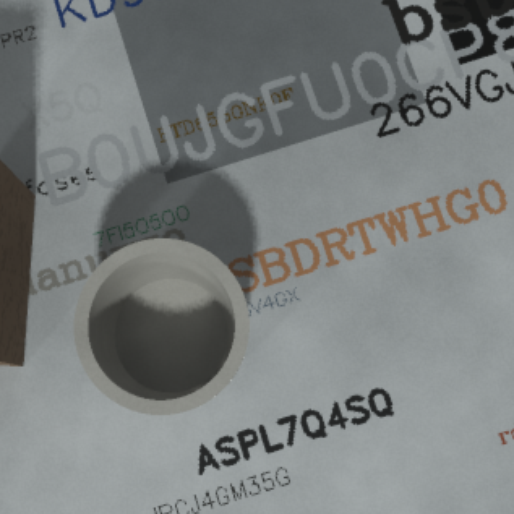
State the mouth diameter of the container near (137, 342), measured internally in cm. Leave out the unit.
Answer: 4.5
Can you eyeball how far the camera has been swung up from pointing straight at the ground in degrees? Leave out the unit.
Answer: 9
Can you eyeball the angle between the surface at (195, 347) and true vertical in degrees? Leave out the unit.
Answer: 90
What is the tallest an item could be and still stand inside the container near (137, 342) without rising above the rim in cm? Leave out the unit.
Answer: 3.9
